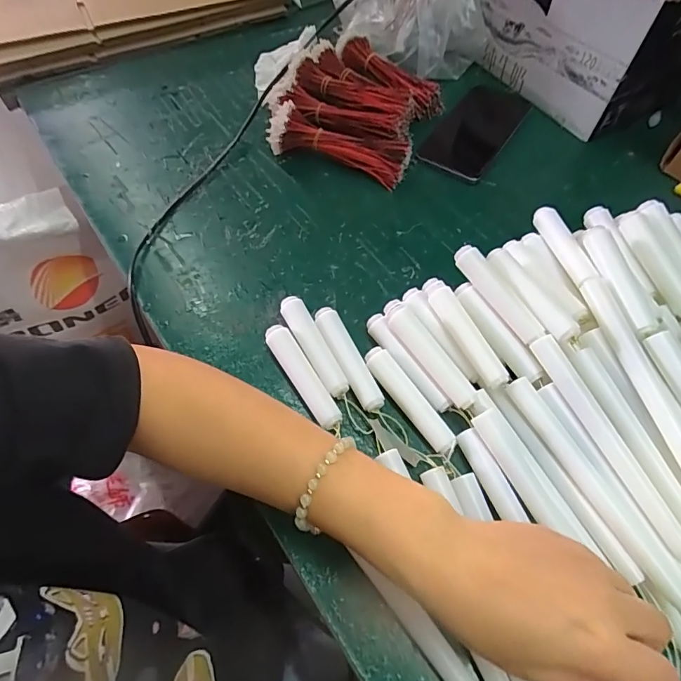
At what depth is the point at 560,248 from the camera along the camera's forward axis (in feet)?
1.16

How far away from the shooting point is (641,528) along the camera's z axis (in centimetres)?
27.0

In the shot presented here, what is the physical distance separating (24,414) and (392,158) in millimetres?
362

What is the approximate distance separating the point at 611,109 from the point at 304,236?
34.0 cm

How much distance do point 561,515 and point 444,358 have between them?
12.4 cm

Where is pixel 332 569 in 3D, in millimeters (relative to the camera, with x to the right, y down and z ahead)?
(-5, 143, 281)

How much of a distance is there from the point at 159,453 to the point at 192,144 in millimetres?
360

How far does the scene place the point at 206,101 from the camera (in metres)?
0.52

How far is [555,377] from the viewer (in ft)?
1.01

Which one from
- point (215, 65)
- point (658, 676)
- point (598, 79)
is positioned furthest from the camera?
point (215, 65)

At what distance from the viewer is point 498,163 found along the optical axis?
1.532ft

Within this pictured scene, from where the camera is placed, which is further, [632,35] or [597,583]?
[632,35]

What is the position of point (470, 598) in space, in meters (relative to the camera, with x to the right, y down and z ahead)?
(0.060, 0.120, 0.210)

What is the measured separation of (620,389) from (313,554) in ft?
0.74

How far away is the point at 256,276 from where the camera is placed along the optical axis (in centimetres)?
39.7

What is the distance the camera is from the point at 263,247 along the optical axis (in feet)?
1.36

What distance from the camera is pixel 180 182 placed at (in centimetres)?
46.2

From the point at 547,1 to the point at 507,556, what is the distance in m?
0.50

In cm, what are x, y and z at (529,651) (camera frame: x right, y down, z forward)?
(8.5, 13.9, 20.2)

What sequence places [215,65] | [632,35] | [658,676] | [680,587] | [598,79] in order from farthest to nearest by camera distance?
[215,65] > [598,79] > [632,35] > [680,587] > [658,676]

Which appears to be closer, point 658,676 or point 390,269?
point 658,676

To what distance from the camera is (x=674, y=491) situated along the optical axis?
26.6 centimetres

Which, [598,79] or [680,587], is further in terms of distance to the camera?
[598,79]
